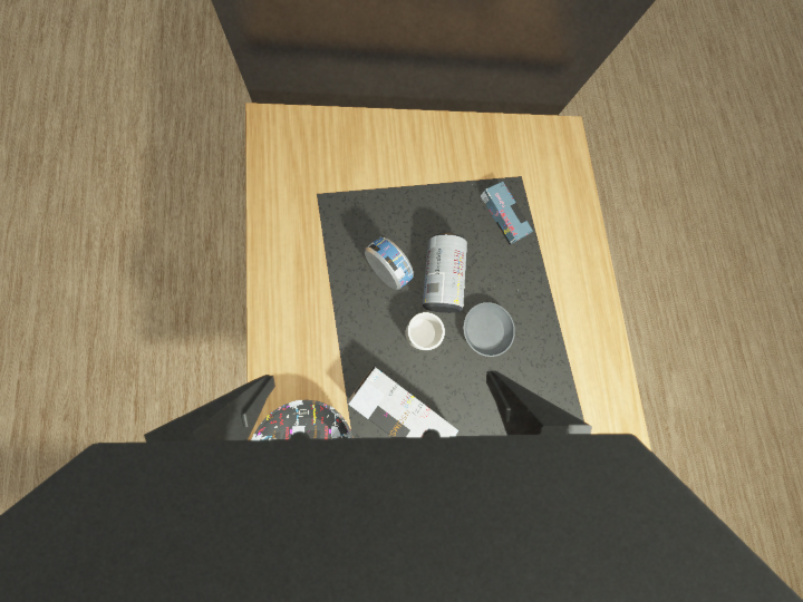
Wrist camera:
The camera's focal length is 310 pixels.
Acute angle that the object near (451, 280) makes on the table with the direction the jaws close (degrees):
83°
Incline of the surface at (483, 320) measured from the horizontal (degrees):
0°
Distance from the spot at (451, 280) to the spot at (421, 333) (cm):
10.6 cm
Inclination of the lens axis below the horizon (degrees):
77°
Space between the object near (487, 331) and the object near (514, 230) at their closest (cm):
12.6 cm
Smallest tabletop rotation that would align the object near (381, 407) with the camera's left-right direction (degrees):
37°
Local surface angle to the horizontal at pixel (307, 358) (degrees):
0°
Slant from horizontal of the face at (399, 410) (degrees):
0°
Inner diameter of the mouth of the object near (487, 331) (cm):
8.8 cm
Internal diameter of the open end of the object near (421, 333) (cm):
5.2 cm
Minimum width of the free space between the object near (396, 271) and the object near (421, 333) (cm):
5.0 cm
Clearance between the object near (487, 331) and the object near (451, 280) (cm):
1.6 cm
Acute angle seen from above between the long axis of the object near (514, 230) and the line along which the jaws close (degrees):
62°
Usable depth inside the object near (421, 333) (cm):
4.0 cm
